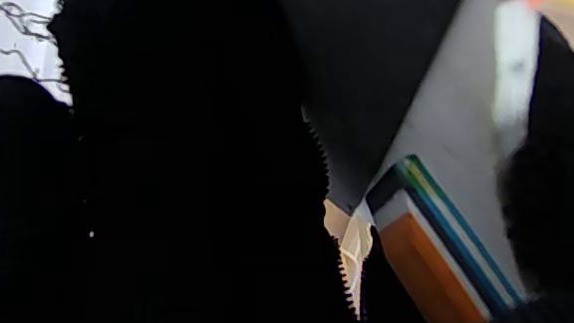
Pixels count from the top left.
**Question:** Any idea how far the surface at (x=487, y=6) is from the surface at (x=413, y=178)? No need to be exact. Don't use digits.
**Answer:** three centimetres

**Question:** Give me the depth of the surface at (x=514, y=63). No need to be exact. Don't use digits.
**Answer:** seven centimetres

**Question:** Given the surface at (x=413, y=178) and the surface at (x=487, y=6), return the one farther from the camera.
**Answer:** the surface at (x=413, y=178)

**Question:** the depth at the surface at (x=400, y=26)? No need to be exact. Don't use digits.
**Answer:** eight centimetres

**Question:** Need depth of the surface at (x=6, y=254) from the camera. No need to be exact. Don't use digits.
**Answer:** eight centimetres

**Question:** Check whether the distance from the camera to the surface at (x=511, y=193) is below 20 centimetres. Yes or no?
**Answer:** yes

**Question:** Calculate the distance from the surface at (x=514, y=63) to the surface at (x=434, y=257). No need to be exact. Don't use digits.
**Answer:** four centimetres

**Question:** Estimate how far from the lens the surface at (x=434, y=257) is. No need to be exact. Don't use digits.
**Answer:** nine centimetres

